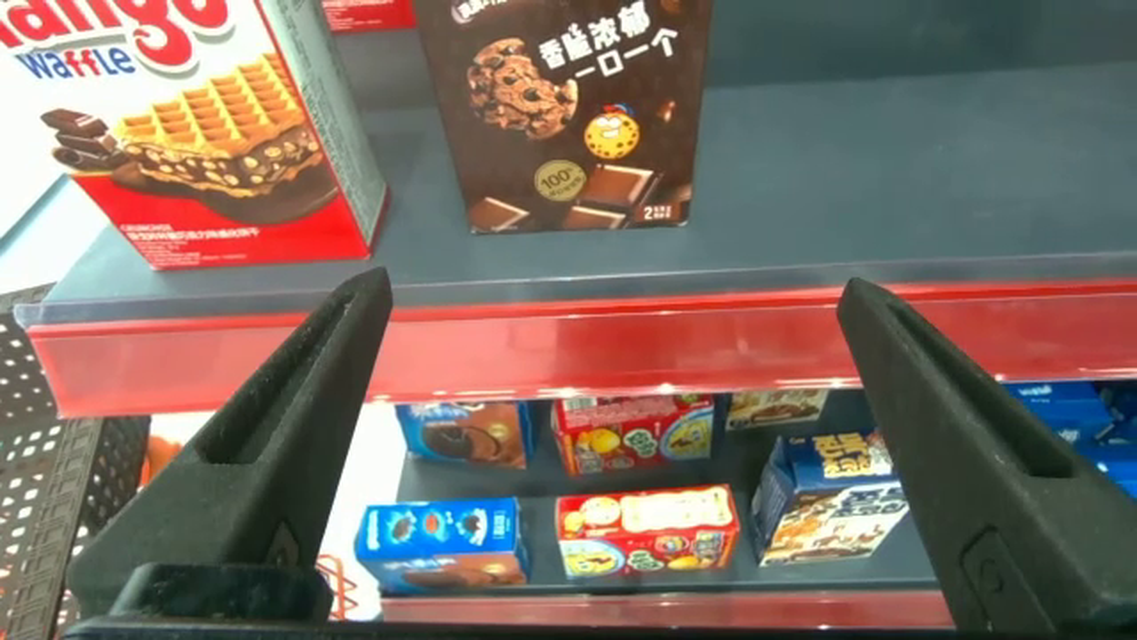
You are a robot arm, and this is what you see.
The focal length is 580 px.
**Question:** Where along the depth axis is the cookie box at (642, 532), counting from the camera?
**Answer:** 47.9 cm

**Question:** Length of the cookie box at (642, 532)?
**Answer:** 14.8 cm

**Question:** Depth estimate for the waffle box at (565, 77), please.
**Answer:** 18.7 cm

